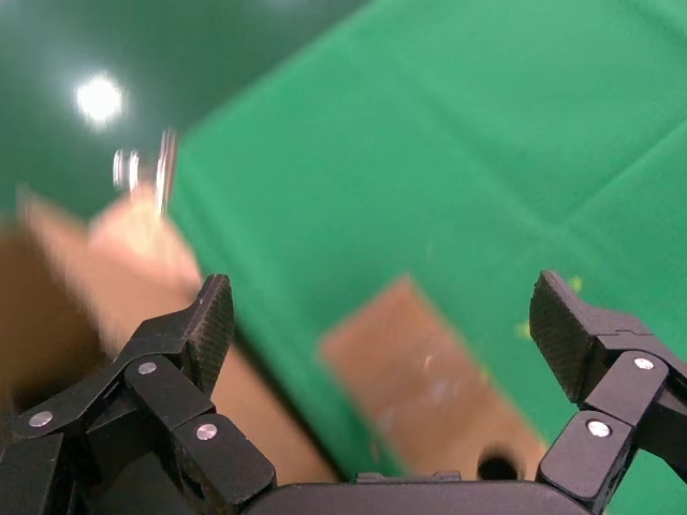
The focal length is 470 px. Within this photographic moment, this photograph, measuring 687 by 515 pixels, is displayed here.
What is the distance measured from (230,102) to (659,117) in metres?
0.439

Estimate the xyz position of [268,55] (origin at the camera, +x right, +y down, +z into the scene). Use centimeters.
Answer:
(-8.0, -21.6, 50.1)

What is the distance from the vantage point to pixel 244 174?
47.7 cm

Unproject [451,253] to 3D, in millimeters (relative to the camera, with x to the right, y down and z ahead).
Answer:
(104, -4, 447)

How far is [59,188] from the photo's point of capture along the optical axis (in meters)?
0.490

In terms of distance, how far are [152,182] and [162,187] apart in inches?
0.46

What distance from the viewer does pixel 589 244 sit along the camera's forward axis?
43.9 cm

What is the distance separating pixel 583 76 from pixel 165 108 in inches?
17.17

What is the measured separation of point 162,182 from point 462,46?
0.343 meters

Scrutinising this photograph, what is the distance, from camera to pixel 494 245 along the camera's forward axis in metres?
0.447

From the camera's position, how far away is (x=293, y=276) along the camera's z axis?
0.453 m

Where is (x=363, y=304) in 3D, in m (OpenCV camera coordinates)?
(0.019, 0.044, 0.441)

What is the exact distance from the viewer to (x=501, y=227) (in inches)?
17.72

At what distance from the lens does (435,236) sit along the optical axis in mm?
453

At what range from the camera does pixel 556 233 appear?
445mm

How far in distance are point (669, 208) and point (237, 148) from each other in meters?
0.428

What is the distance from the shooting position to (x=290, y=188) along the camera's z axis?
471 mm

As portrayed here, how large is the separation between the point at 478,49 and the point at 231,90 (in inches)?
10.37
